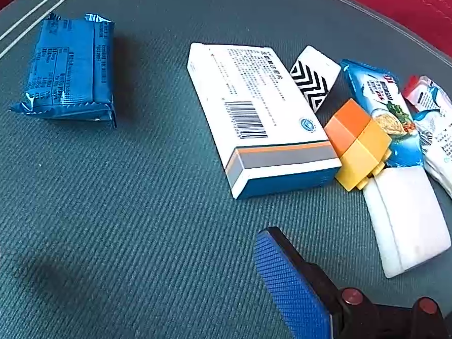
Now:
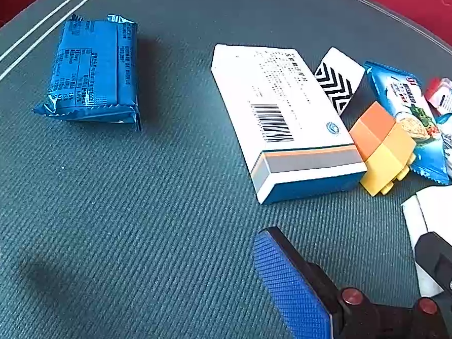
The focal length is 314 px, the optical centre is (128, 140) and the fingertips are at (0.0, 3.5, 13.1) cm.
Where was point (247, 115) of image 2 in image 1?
[221, 112]
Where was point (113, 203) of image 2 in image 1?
[89, 199]
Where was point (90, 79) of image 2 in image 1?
[66, 77]
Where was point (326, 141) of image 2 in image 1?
[301, 137]
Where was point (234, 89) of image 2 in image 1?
[209, 87]
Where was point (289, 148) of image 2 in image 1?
[263, 144]
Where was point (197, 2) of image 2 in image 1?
[174, 1]
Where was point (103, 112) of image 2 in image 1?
[79, 110]
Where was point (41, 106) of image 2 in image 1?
[19, 104]
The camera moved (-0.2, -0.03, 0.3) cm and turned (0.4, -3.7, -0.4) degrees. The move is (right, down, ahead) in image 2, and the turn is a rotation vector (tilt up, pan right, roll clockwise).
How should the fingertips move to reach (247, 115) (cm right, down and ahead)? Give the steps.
Same point in image 1: (221, 112)
Lens distortion: small
Without the rotation = (221, 112) rotated by (-0.4, 3.7, 0.4) degrees = (244, 114)
Parallax in x = 244 - 247 = -3 px, too small to triangulate
Depth ≈ 15.2 cm
Right of the camera ≈ 6.1 cm
Down from the camera ≈ -1.3 cm
Offset = (right, down, depth) - fingertips = (6.1, -1.3, 15.2) - (0.0, 3.5, 13.1) = (6.1, -4.8, 2.1) cm
Between the fingers? no
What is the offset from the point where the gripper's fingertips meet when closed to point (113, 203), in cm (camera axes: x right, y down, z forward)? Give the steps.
Same point in image 1: (89, 199)
Lens distortion: small
Without the rotation = (89, 199) rotated by (-0.4, 3.7, 0.4) degrees = (109, 201)
Parallax in x = 109 - 113 = -4 px, too small to triangulate
Depth ≈ 14.2 cm
Right of the camera = (x - centre x) * depth / focal length = (113 - 128) * 14.2 / 314 = -0.7 cm
Down from the camera = (y - centre y) * depth / focal length = (203 - 140) * 14.2 / 314 = 2.8 cm
Offset = (right, down, depth) - fingertips = (-0.7, 2.8, 14.2) - (0.0, 3.5, 13.1) = (-0.7, -0.7, 1.1) cm
Between the fingers? maybe
